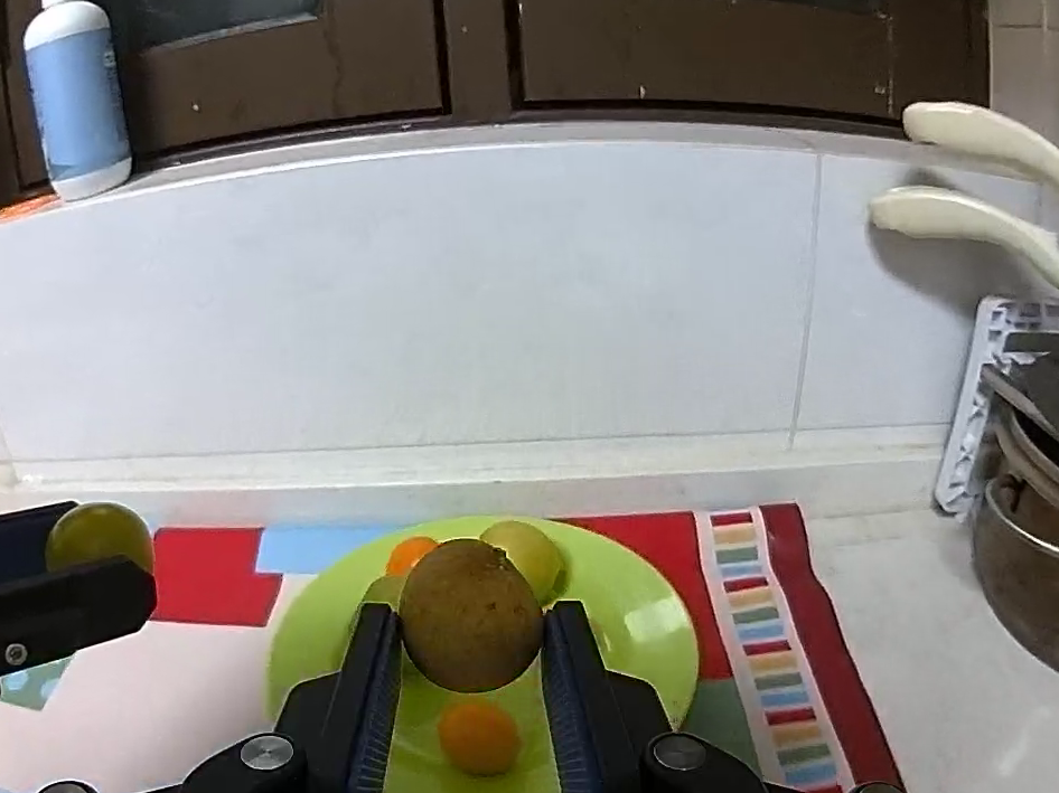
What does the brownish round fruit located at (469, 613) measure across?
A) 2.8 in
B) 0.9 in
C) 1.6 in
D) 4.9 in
B)
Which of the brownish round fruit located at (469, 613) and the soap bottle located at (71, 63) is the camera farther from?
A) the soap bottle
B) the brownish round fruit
A)
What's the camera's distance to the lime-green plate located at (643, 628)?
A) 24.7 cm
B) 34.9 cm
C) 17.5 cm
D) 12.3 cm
B)
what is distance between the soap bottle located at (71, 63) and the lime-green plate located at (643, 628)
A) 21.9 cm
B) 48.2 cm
B)
